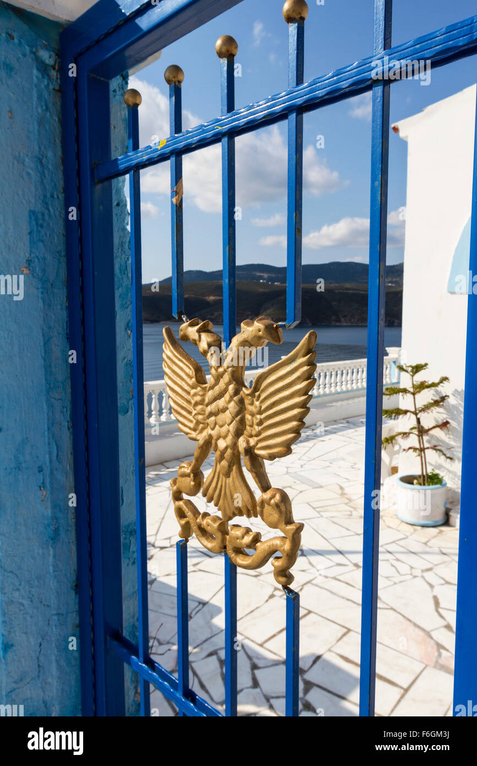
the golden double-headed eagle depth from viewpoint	89 cm
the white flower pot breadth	35 cm
